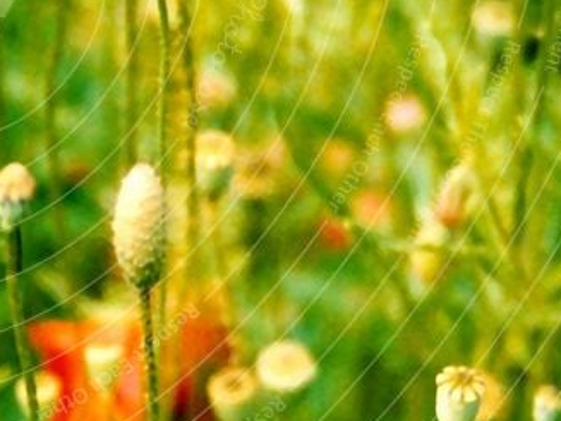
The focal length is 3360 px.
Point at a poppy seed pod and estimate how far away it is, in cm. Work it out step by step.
Location: (141, 227)
Opposite edges: (141, 162), (141, 291)
Apparent size = 291 - 162 = 129 px
Real size ~ 2.2 cm
Depth = focal length * real size / apparent size = 3360 * 2.2 / 129 = 57.3 cm
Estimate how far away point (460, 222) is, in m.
0.68
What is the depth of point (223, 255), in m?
0.67
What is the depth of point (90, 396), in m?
0.67
